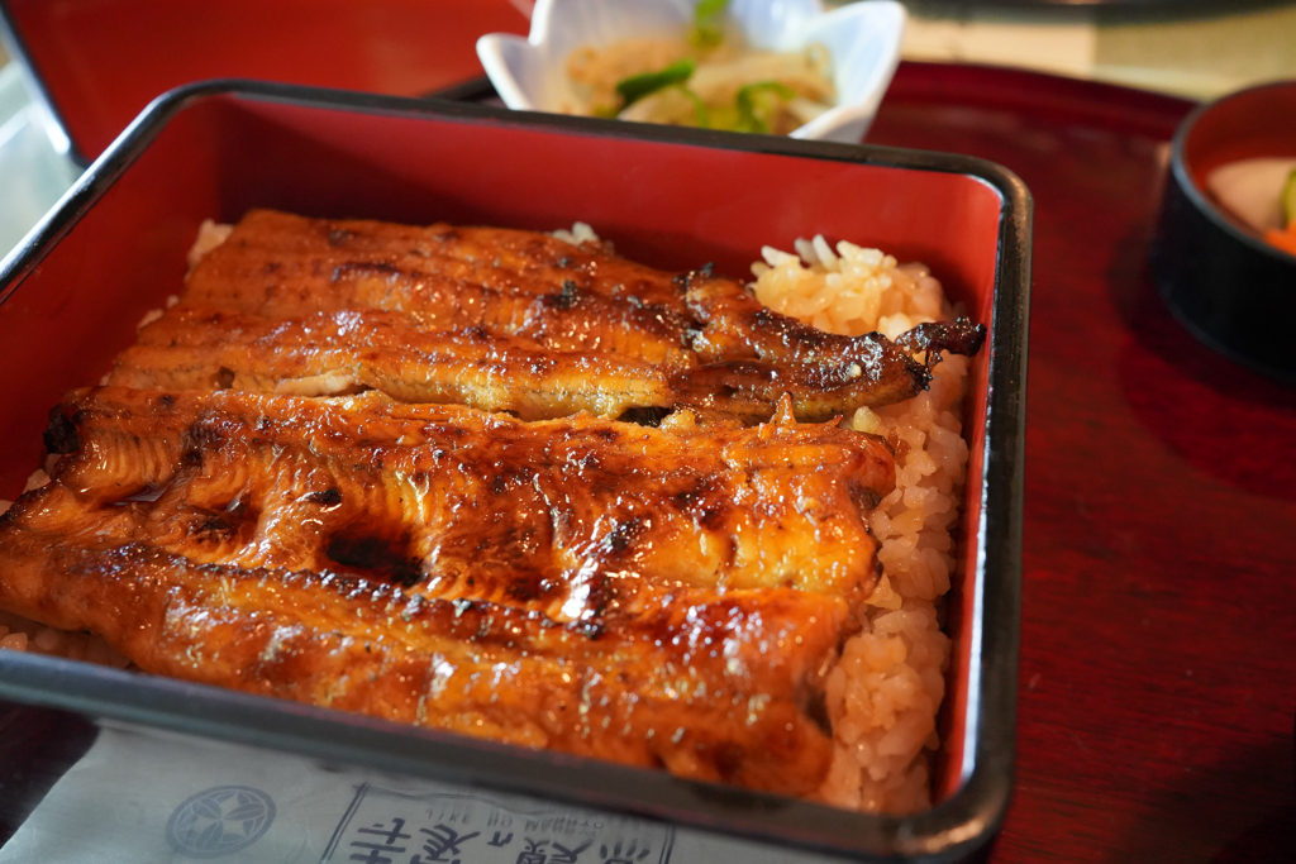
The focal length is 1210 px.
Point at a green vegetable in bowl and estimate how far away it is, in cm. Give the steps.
Location: (653, 82)
Edges: (622, 96), (696, 63)
Size in the image = √((696 - 622)² + (96 - 63)²) = 81 px
True size ≈ 2.0 cm
Depth = focal length · true size / size in the image = 1210 · 2.0 / 81 = 29.9 cm
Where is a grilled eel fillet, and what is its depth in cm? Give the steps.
Location: (451, 368)
Edges: (129, 347), (851, 399)
Size in the image = √((851 - 129)² + (399 - 347)²) = 724 px
True size ≈ 12.8 cm
Depth = focal length · true size / size in the image = 1210 · 12.8 / 724 = 21.4 cm
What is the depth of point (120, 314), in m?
0.234
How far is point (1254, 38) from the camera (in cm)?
35.0
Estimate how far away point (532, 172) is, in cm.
24.4
